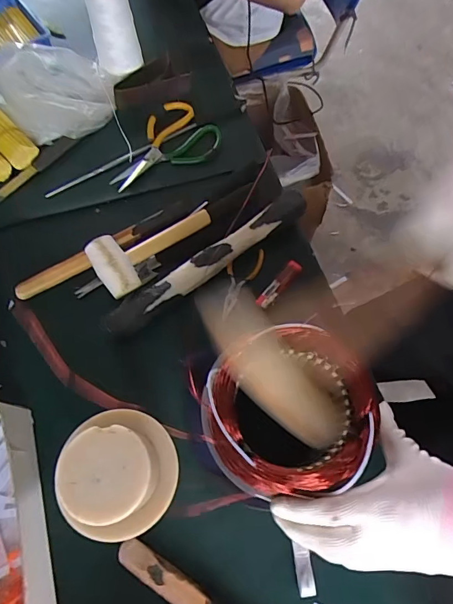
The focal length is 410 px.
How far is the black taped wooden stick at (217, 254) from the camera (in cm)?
55.2
